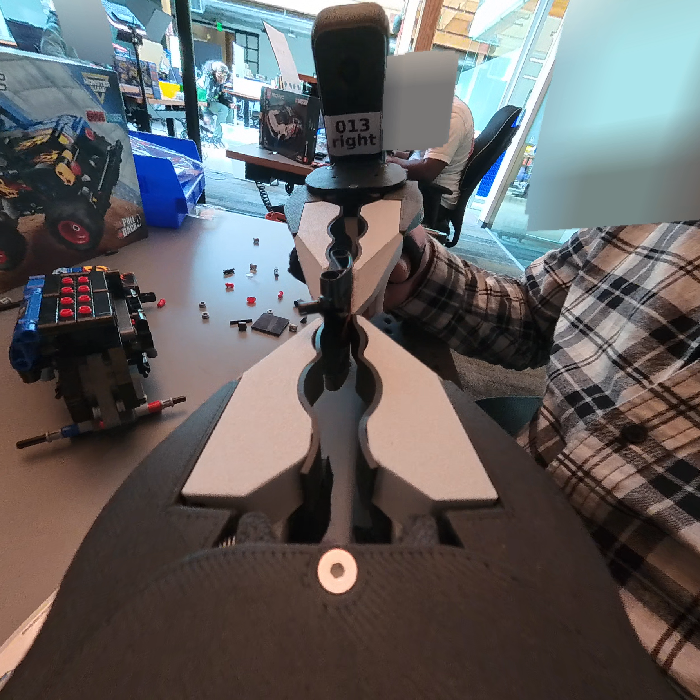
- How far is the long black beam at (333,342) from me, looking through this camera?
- 13.2 centimeters
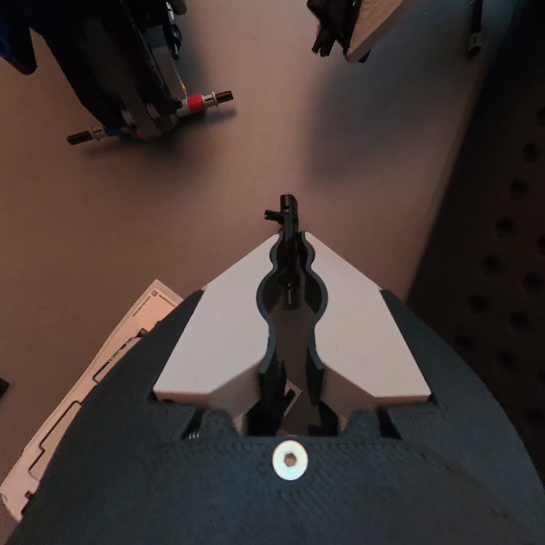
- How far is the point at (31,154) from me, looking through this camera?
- 17.6 centimeters
